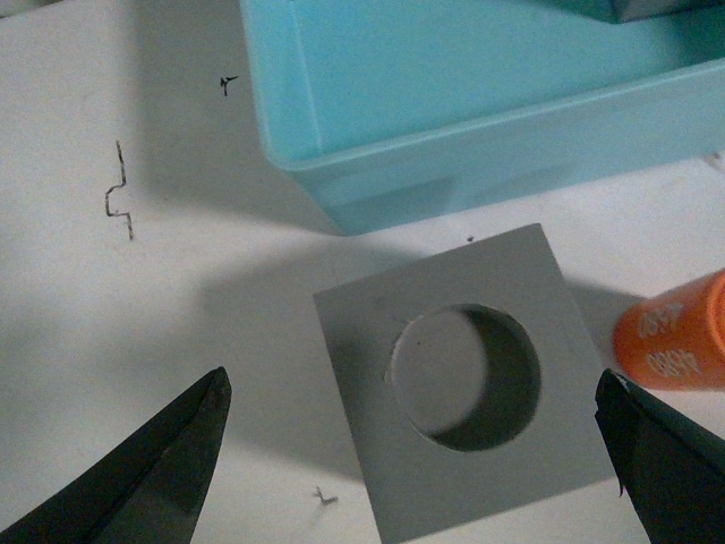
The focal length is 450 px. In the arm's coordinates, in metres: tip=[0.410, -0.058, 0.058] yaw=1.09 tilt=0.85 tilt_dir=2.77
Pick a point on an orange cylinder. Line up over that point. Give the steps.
Orange cylinder: pixel (671, 334)
Where the gripper would land: (405, 393)
Gap right in the picture ≈ 0.102 m
Gap up in the picture ≈ 0.024 m
Picture right, in the arm's axes = (cos(yaw), sin(yaw)) = (cos(1.09), sin(1.09)) = (0.462, 0.887)
Picture up, in the arm's axes = (-sin(yaw), cos(yaw)) = (-0.887, 0.462)
Move = gap right × picture right + gap up × picture up = 0.102 × (0.462, 0.887) + 0.024 × (-0.887, 0.462) = (0.026, 0.102) m
New position = tip + move = (0.410, -0.058) + (0.026, 0.102) = (0.436, 0.044) m
Length of the move = √(0.026² + 0.102²) = 0.105 m
Lined up to begin with (within 0.02 m)? 0.105 ≥ 0.02, so no
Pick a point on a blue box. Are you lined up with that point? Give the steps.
Blue box: pixel (409, 110)
Where the gripper would land: (405, 393)
Gap right in the picture ≈ 0.004 m
Gap up in the picture ≈ 0.170 m
Picture right, in the arm's axes = (cos(yaw), sin(yaw)) = (cos(1.09), sin(1.09)) = (0.462, 0.887)
Picture up, in the arm's axes = (-sin(yaw), cos(yaw)) = (-0.887, 0.462)
Move = gap right × picture right + gap up × picture up = 0.004 × (0.462, 0.887) + 0.170 × (-0.887, 0.462) = (-0.149, 0.082) m
New position = tip + move = (0.410, -0.058) + (-0.149, 0.082) = (0.261, 0.024) m
Length of the move = √((-0.149)² + 0.082²) = 0.170 m
Lined up (within 0.02 m)? 0.170 ≥ 0.02, so no
